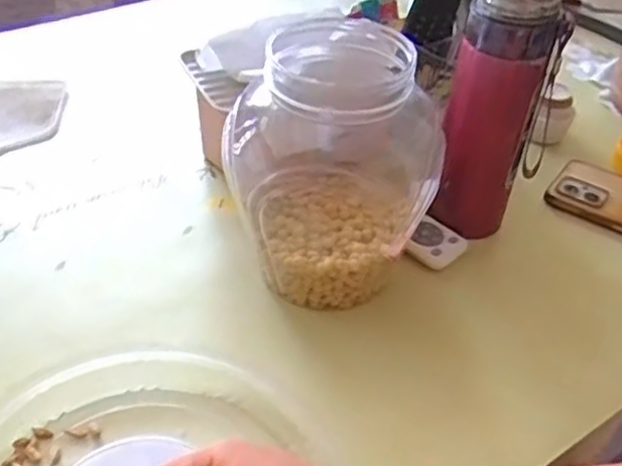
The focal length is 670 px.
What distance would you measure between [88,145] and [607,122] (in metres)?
0.536

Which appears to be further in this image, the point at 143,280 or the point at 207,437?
the point at 143,280

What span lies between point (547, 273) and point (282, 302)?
8.67 inches

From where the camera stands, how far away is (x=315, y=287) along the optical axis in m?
0.485

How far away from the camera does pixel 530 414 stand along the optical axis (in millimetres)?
455

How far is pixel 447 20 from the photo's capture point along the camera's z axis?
606 mm

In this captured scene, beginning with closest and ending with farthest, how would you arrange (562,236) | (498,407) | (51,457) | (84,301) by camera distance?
(51,457) → (498,407) → (84,301) → (562,236)

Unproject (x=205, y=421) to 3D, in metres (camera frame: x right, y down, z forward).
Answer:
(-0.069, 0.122, 0.428)

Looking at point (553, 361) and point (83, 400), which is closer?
point (83, 400)

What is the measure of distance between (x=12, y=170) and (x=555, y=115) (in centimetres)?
51.9

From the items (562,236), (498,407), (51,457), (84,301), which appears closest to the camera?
(51,457)

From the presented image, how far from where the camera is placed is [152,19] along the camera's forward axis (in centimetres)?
94.3

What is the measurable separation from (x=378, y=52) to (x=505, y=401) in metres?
0.254

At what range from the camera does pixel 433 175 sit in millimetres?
478

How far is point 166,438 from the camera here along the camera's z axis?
41.3 centimetres

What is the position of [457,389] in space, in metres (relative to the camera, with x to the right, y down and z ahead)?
(0.102, 0.109, 0.467)

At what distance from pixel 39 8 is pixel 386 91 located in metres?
1.028

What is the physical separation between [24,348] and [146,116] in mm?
306

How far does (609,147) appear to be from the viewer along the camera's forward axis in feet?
2.336

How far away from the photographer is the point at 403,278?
53.2 centimetres

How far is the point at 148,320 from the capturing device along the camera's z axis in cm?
49.5

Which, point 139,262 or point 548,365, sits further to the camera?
point 139,262

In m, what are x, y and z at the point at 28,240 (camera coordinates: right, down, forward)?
(-0.233, 0.006, 0.551)
